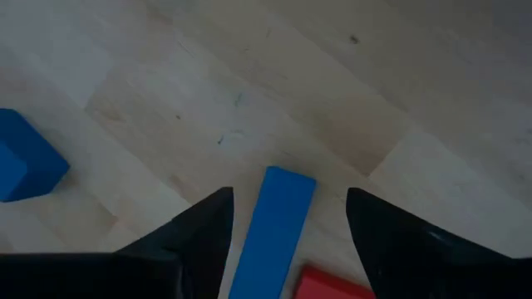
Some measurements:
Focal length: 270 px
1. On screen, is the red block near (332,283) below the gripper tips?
Yes.
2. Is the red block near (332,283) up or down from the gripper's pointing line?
Down.
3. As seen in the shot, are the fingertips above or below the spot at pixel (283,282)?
Above.
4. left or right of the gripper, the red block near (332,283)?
Right.
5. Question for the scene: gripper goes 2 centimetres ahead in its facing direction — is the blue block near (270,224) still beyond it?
Yes.
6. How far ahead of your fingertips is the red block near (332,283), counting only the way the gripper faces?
21 millimetres.
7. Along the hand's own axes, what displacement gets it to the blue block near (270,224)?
9 millimetres left, 39 millimetres down, 34 millimetres forward.
